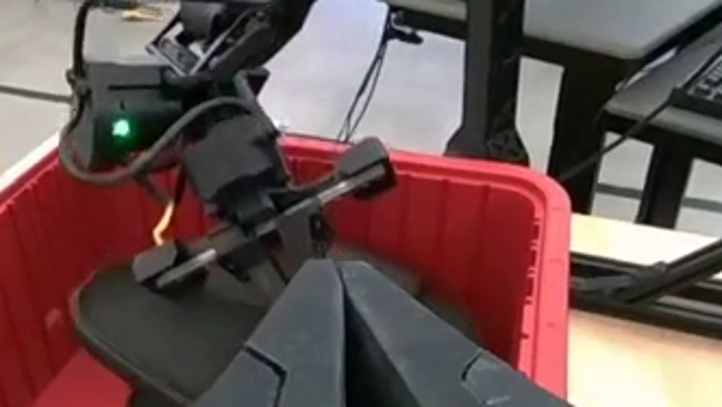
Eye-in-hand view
At what distance from the camera does the surface at (218, 340) appear? [centimetres] Say it as you would aloud. Answer: Forty-five centimetres.
Straight-line distance, the surface at (181, 16) to the surface at (64, 388)? [centimetres] Say it as you would aloud. Answer: Thirty-six centimetres.
What's the straight distance from the surface at (314, 270) over to the surface at (462, 149)? [centimetres] Say it as you would aloud. Answer: Sixty-three centimetres.
